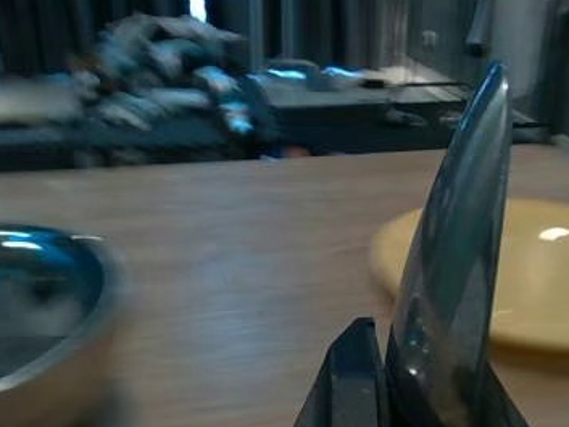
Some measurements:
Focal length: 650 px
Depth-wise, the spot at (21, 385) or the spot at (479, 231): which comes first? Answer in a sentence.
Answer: The spot at (479, 231) sits closer.
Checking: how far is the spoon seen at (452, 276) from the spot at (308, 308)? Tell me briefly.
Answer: ~27.8 centimetres
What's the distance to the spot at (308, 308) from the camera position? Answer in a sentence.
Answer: Its depth is about 34.5 centimetres.
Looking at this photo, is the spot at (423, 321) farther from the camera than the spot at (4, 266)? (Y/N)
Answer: N
